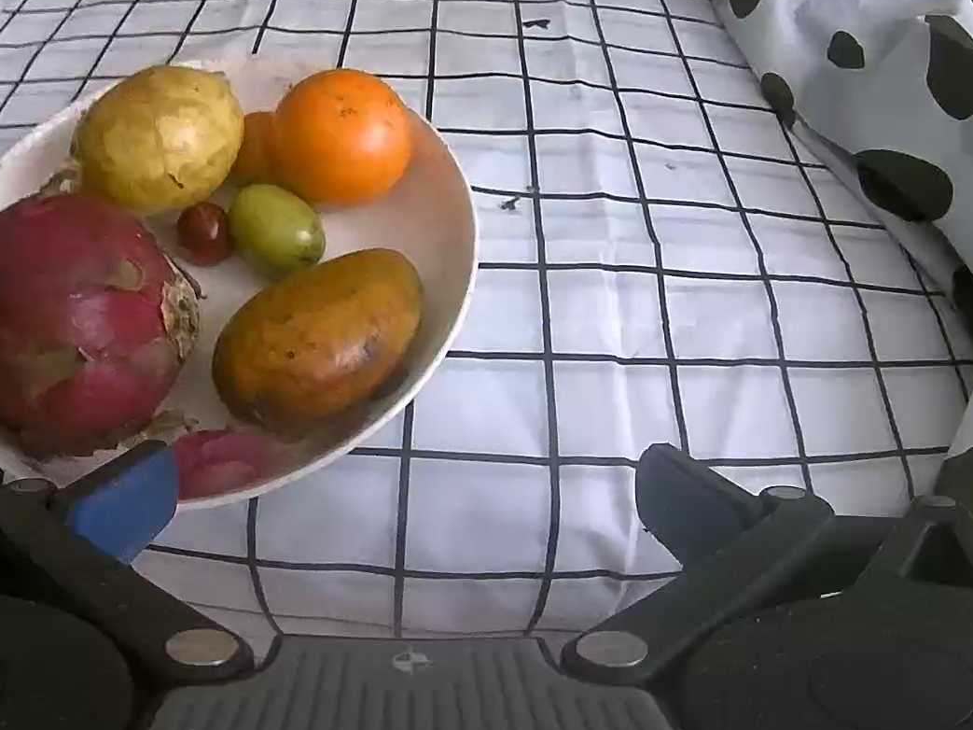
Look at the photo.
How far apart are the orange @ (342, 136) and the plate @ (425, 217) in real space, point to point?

They're about 4.2 cm apart.

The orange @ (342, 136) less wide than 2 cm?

no

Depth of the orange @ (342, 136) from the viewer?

I'd estimate 23.4 cm.

